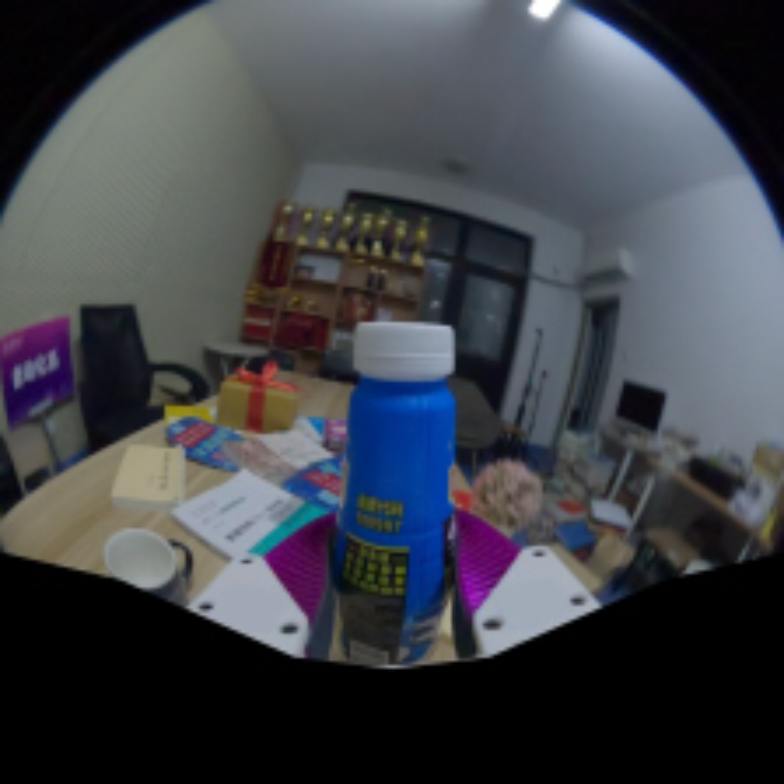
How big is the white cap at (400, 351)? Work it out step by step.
Actual size ≈ 2.9 cm
Opposite edges: (355, 351), (453, 351)
Size in the image = 453 − 355 = 98 px
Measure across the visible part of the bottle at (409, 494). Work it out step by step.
Actual size ≈ 3.0 cm
Opposite edges: (348, 489), (446, 497)
Size in the image = √((446 − 348)² + (497 − 489)²) = 98 px
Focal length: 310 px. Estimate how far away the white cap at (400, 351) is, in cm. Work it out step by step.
Distance = focal length × actual size / size in the image = 310 × 2.9 / 98 = 9.2 cm
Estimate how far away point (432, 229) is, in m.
3.187
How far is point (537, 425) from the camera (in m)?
3.618
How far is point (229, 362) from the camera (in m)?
2.529
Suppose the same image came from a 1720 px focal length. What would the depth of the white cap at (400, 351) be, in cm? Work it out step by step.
Distance = focal length × actual size / size in the image = 1720 × 2.9 / 98 = 50.9 cm
